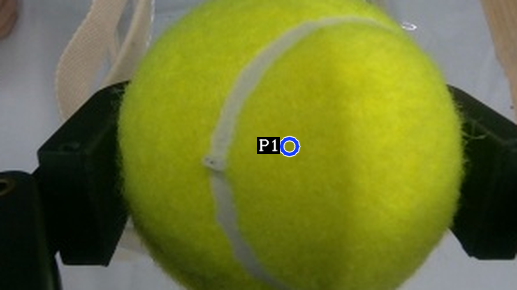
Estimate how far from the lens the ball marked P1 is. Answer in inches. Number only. 2.4
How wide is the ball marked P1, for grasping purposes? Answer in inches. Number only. 2.5
